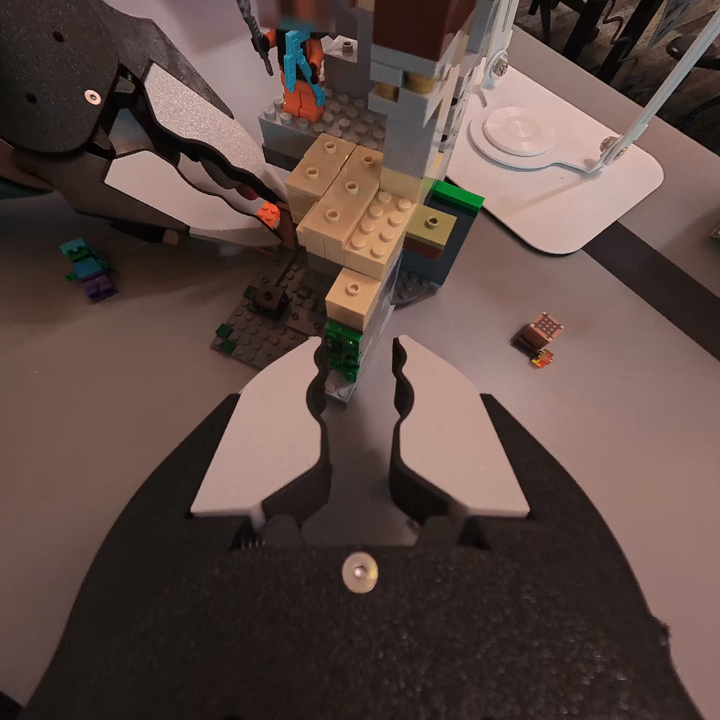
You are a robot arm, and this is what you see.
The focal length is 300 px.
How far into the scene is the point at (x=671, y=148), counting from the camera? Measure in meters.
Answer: 0.281 meters
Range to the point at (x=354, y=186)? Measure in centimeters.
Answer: 11.2 centimeters
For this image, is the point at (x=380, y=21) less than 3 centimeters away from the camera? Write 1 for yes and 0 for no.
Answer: 0
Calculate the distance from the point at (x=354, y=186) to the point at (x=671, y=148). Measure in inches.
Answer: 14.2 inches
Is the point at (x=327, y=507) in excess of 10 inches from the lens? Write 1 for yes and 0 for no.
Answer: 0
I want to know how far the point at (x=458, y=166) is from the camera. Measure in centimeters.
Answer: 25.8 centimeters
